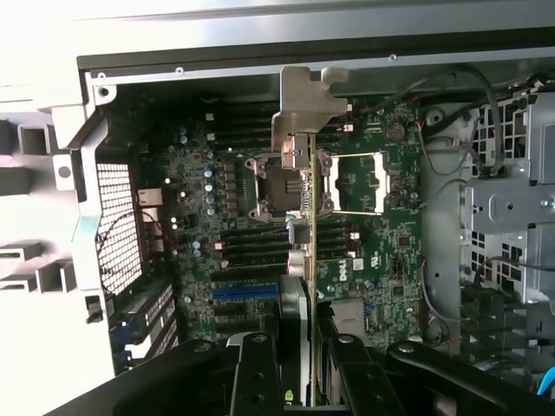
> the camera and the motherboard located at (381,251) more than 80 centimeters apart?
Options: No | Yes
No
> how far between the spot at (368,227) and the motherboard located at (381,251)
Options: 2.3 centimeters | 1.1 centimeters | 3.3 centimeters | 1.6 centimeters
3.3 centimeters
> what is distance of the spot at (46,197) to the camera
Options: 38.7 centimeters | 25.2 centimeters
38.7 centimeters
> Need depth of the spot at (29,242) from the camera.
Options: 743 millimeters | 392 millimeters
392 millimeters
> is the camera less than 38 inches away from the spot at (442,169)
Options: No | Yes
Yes
